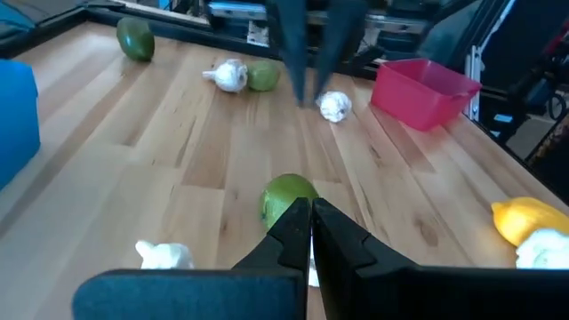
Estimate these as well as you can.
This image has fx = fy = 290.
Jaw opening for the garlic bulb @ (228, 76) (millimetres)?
About 47 millimetres
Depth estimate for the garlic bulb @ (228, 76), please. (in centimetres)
About 38.9 centimetres
